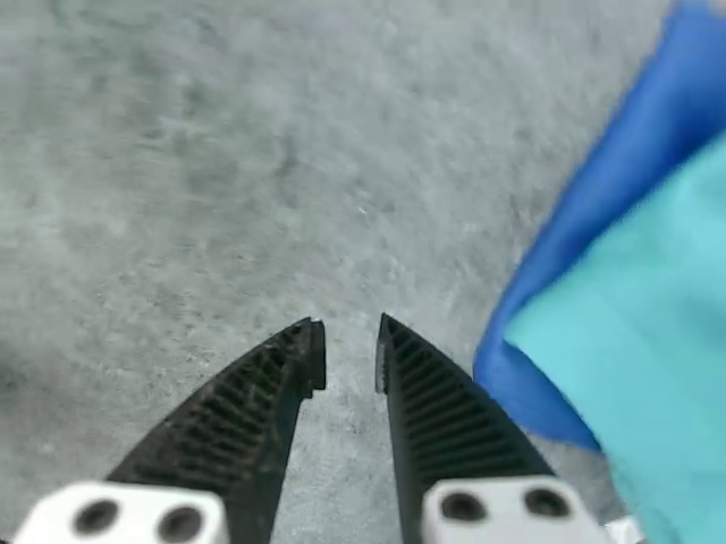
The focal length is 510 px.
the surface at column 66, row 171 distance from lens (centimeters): 22.1
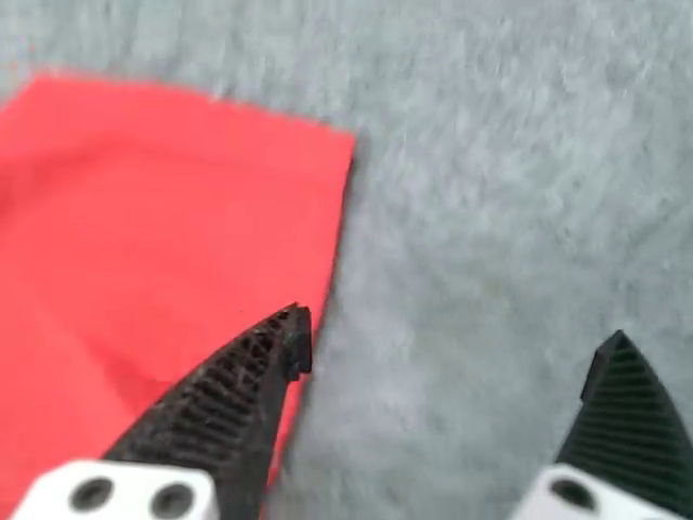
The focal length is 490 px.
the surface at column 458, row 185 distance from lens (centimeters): 16.8
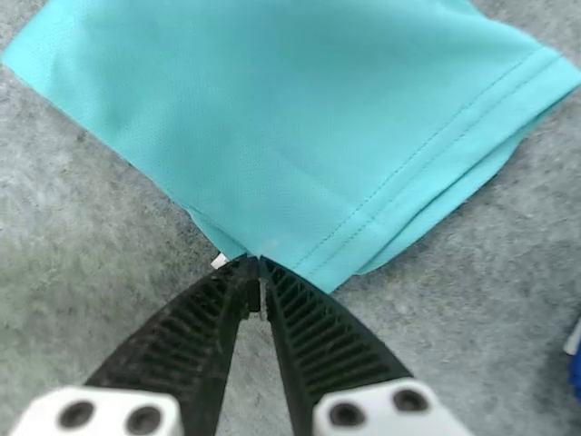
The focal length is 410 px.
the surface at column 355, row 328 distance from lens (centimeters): 10.0
